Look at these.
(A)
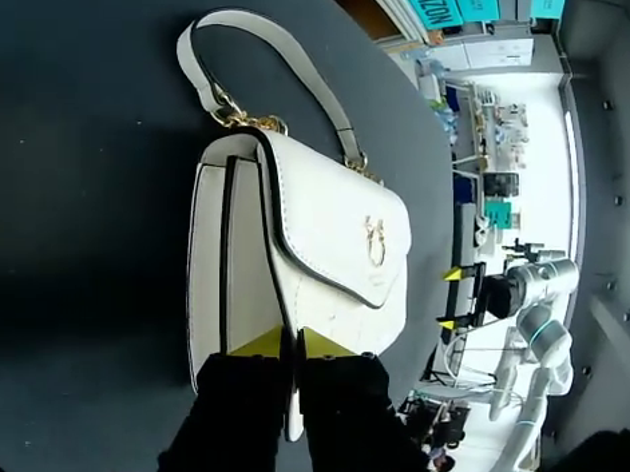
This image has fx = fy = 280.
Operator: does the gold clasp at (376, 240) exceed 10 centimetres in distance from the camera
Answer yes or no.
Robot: Yes.
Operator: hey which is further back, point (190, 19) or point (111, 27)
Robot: Point (190, 19).
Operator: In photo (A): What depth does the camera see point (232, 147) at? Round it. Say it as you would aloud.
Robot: Twelve centimetres.
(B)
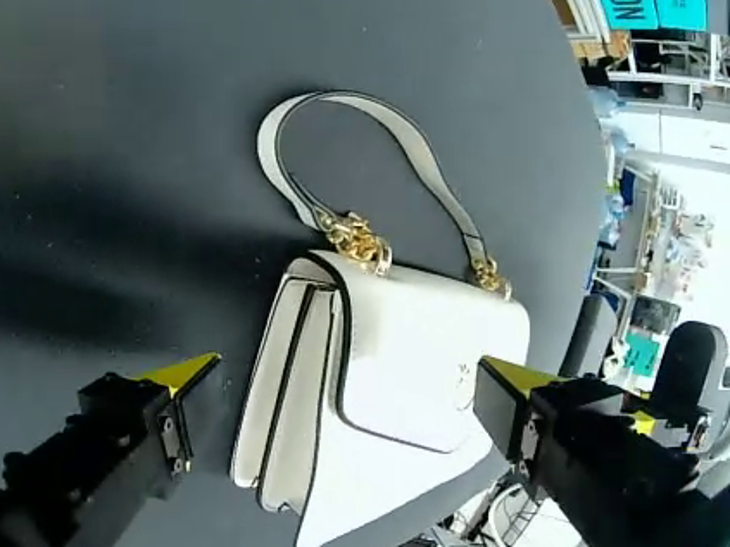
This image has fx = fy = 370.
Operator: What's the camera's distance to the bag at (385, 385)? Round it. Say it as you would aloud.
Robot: Fifteen centimetres.
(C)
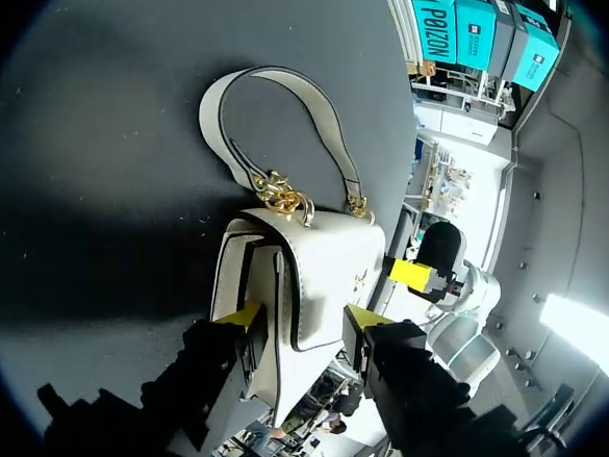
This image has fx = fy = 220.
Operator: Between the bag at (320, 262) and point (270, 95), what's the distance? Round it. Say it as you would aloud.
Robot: Ten centimetres.
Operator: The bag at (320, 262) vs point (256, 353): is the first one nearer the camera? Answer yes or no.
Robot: No.
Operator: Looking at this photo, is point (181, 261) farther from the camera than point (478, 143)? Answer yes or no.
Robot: No.
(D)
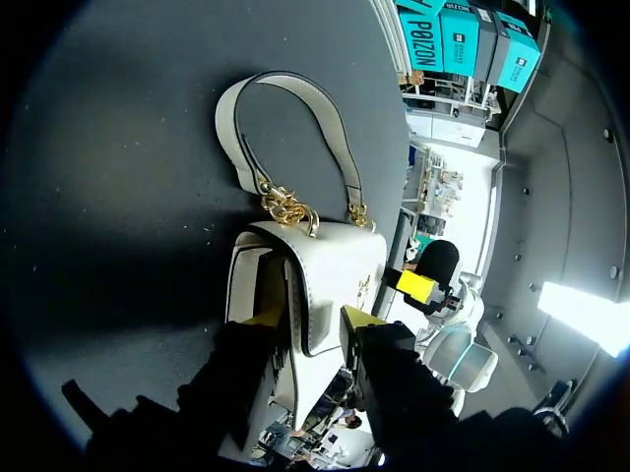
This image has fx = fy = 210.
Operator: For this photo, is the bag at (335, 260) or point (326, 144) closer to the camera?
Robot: The bag at (335, 260).
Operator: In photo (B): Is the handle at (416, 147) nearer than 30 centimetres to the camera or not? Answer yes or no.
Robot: Yes.
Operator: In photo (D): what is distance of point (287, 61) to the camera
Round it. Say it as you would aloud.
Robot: Ten centimetres.
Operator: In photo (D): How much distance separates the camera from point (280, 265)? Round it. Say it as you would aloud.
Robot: Ten centimetres.
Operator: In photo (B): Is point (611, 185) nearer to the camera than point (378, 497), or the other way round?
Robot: Point (378, 497).
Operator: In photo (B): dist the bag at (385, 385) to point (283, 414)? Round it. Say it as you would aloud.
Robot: Five centimetres.
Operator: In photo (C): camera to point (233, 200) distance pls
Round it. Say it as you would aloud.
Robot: Eleven centimetres.
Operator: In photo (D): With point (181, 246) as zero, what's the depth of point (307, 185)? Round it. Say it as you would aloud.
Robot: Eight centimetres.
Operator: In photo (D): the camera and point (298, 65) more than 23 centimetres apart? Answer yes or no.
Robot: No.
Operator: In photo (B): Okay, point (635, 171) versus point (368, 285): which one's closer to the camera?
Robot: Point (368, 285).
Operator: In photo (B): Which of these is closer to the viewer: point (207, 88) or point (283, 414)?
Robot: Point (207, 88).
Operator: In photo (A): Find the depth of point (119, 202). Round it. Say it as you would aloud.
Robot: Eleven centimetres.
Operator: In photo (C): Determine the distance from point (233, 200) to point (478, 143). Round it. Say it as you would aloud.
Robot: Five hundred seven centimetres.
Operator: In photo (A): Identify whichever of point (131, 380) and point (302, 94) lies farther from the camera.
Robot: Point (302, 94).
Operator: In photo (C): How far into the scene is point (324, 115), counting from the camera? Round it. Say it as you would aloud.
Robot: Fourteen centimetres.
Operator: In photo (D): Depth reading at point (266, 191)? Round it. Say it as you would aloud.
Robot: Eleven centimetres.
